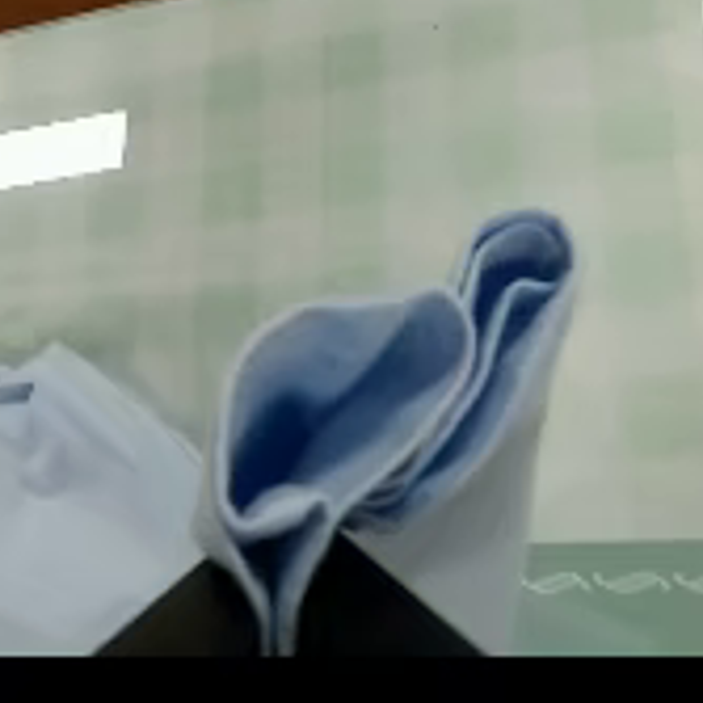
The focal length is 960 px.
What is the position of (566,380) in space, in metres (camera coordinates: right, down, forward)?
(0.108, 0.015, 0.499)

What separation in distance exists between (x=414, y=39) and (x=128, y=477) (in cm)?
31.0

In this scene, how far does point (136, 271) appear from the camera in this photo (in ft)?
1.929

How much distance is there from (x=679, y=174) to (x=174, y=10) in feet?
1.128

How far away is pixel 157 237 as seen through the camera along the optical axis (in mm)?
592

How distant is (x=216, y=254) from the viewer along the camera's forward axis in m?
0.577

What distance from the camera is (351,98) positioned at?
0.586 meters

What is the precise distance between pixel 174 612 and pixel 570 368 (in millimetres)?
383

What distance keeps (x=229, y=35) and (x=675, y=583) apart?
422mm

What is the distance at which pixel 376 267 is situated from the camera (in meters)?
0.546

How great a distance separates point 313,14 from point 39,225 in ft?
0.729

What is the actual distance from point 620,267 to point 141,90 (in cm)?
32.9

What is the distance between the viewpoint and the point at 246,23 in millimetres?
625

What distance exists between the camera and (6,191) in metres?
0.634

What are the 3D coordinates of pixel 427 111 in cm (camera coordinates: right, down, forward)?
(4.4, -14.0, 57.0)

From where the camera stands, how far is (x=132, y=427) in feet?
1.763

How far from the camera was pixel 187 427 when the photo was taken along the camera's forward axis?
54.5 cm

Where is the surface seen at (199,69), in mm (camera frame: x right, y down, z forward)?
(-99, -184, 623)
